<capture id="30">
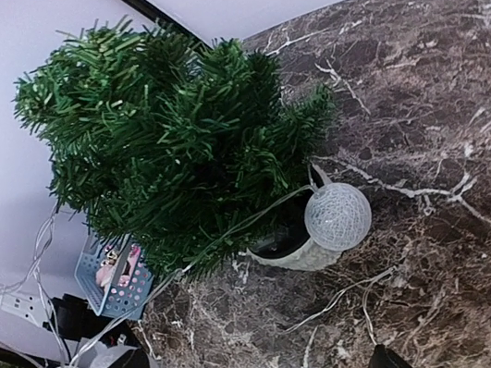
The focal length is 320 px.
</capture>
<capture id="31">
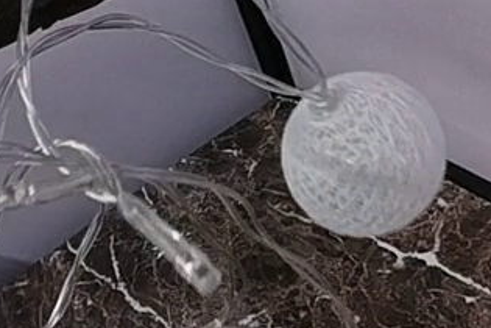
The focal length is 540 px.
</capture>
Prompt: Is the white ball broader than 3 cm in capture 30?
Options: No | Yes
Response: Yes

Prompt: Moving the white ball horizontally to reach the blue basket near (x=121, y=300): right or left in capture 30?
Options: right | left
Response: left

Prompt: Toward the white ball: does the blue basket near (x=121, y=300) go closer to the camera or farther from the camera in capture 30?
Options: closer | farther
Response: closer

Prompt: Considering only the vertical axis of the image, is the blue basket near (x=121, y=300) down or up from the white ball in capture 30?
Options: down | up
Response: down

